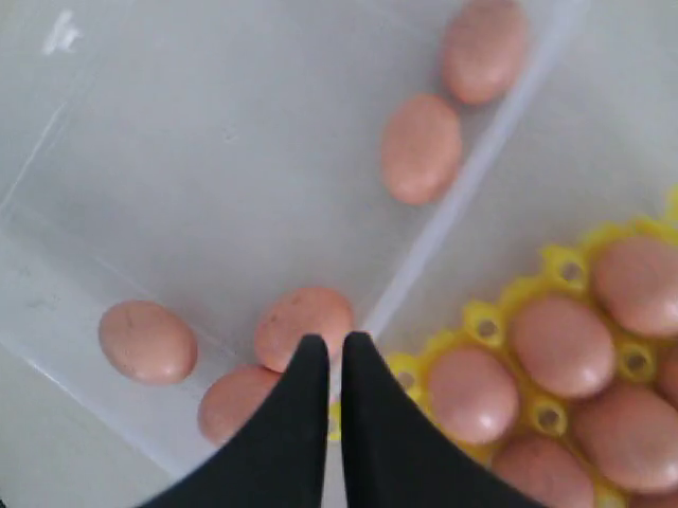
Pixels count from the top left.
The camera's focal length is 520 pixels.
Am I right that the egg @ (x=301, y=323) is closer to the camera than the surface at (x=200, y=295), or not?
[1] Yes [2] No
=> 1
From where this photo was taken, how far away is the surface at (x=263, y=35)?
[1] 19.6 centimeters [2] 52.8 centimeters [3] 32.2 centimeters
=> 3
How far off is the surface at (x=399, y=360) from whoever took this picture?
[1] 54.0 centimeters [2] 28.1 centimeters
=> 2
